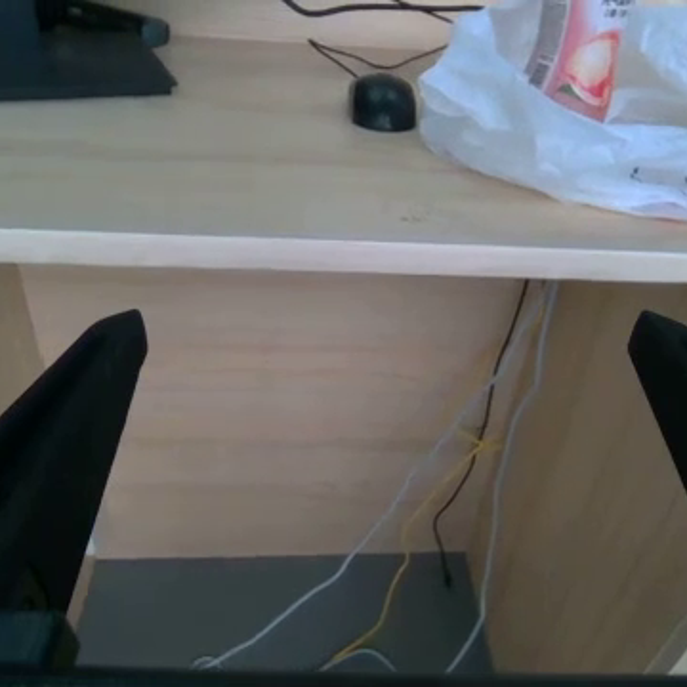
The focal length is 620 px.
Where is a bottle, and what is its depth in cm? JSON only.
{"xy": [573, 58], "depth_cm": 42.3}
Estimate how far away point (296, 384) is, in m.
0.992
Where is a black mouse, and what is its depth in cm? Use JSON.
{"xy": [382, 94], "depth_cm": 48.7}
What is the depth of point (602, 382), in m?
0.767
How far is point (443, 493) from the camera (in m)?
1.173
